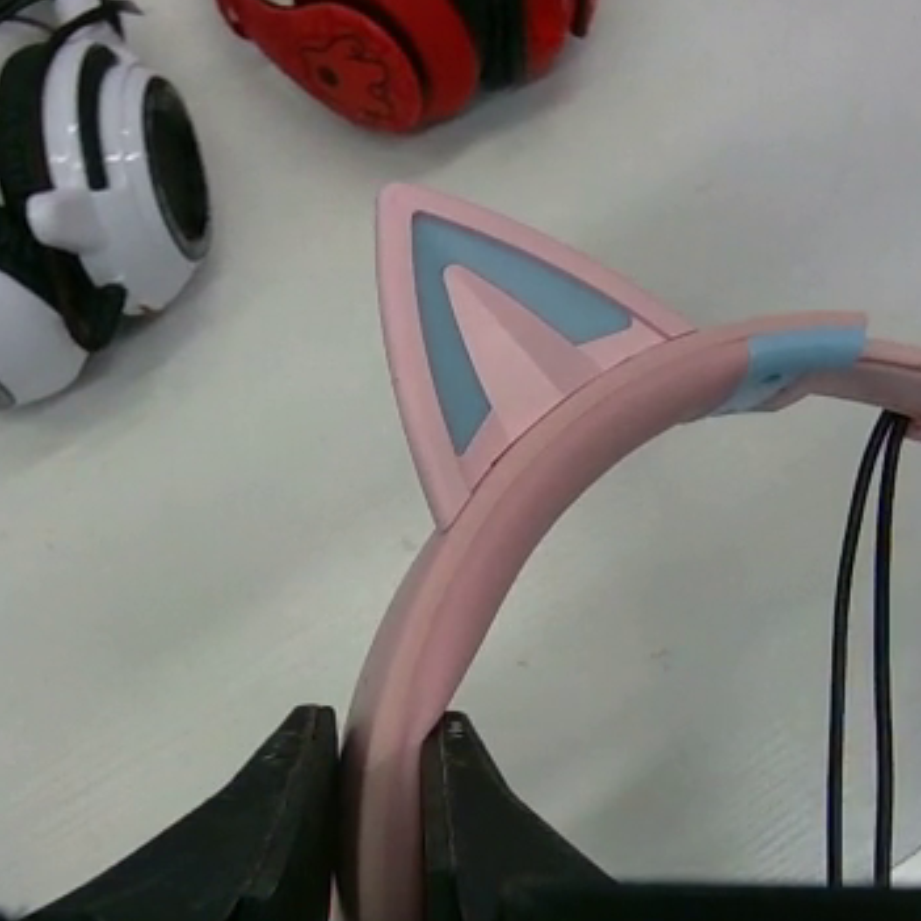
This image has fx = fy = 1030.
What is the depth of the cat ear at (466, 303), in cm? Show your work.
Actual size: about 3.8 cm
Opposite edges: (381, 198), (551, 409)
Apparent size = sqrt((551 - 381)^2 + (409 - 198)^2) = 271 px
Depth = focal length * actual size / apparent size = 1030 * 3.8 / 271 = 14.4 cm
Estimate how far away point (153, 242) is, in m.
0.366
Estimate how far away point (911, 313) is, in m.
0.428
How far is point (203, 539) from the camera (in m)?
0.412
